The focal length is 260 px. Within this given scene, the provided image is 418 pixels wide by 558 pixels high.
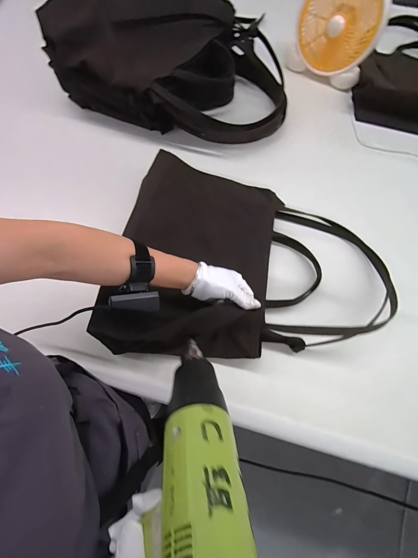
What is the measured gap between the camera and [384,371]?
46.7 centimetres

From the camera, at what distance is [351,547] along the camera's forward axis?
3.150 feet

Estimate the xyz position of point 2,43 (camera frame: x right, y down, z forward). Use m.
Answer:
(-0.647, -0.740, 0.823)

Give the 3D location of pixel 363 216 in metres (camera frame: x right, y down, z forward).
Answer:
(0.402, -0.163, 0.685)

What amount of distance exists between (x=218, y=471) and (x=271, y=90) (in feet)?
2.812

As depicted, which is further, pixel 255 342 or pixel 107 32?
pixel 107 32

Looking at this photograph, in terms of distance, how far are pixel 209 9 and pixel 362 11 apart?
42.5 cm

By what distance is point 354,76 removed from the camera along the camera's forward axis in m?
0.708

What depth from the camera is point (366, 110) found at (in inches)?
27.29

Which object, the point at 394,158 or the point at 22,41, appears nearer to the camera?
the point at 394,158

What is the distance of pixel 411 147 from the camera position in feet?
2.231

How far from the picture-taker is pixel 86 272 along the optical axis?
0.332m

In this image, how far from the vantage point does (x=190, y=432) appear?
23.8cm

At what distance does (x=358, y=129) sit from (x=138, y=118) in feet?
1.850

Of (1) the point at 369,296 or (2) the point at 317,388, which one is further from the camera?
(1) the point at 369,296

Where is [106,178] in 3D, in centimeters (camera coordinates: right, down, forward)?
(-30.7, -30.1, 78.6)

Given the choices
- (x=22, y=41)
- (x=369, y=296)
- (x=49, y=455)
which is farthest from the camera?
(x=22, y=41)

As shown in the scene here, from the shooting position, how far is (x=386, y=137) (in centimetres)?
69.2

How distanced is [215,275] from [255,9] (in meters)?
1.225

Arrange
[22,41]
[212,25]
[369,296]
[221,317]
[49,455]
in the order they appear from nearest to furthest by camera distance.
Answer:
[49,455] → [221,317] → [369,296] → [212,25] → [22,41]

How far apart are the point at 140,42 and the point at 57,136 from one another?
330 millimetres

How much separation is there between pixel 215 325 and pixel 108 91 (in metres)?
0.558

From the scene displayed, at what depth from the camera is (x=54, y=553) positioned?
182 mm
